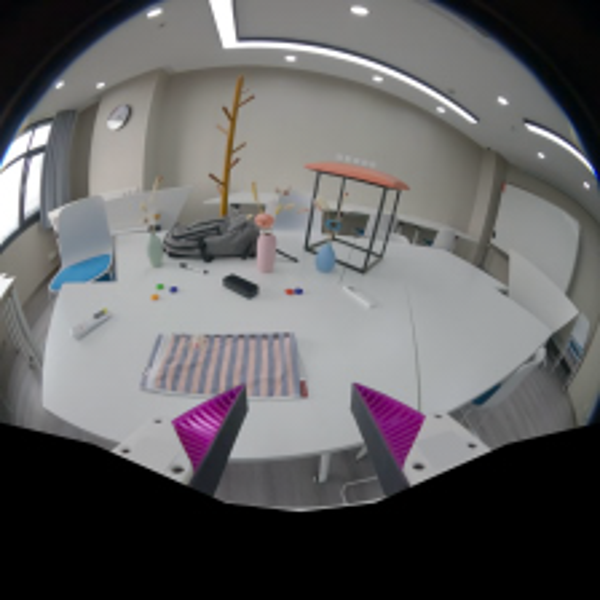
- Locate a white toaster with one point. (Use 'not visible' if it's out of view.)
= not visible
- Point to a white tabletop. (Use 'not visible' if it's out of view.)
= [403, 322]
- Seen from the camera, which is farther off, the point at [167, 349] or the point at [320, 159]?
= point at [320, 159]
